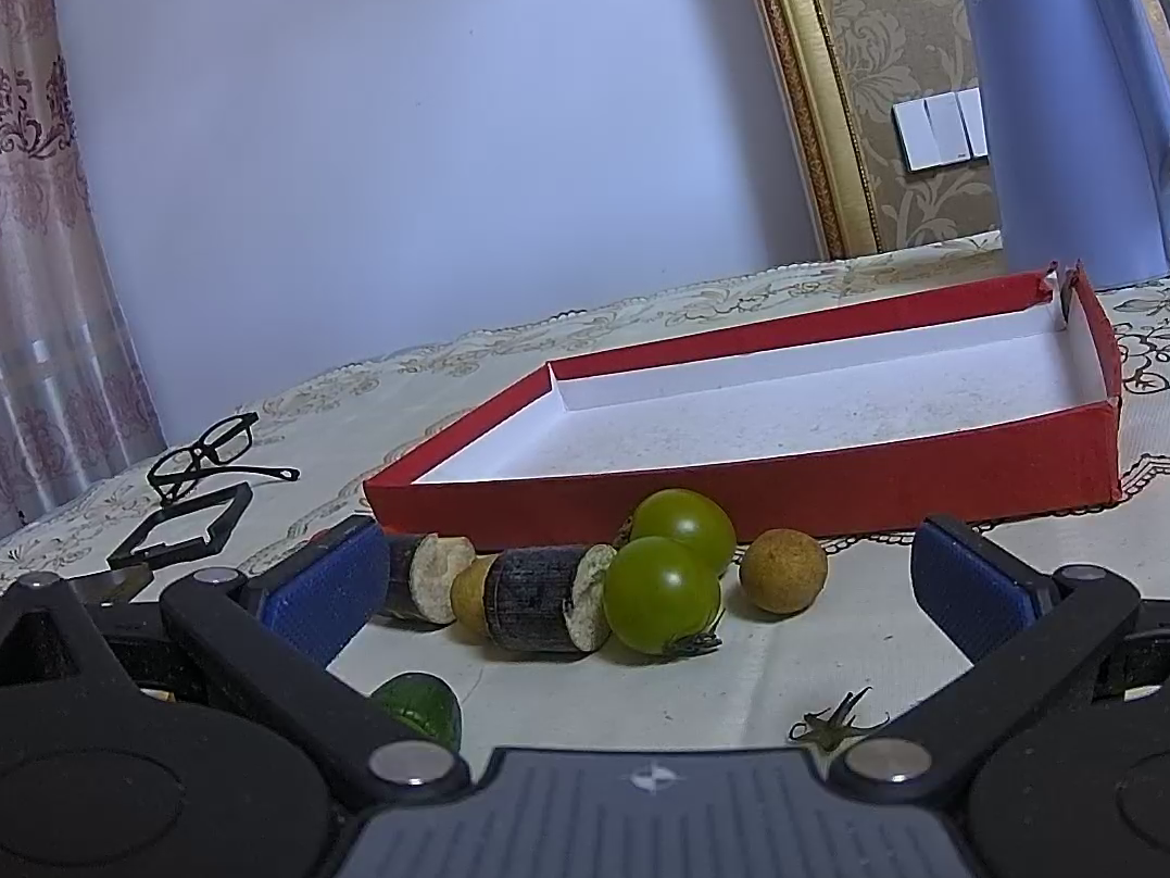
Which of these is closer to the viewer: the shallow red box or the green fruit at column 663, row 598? the green fruit
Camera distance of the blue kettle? approximately 43.5 cm
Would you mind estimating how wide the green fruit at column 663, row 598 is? approximately 3.3 cm
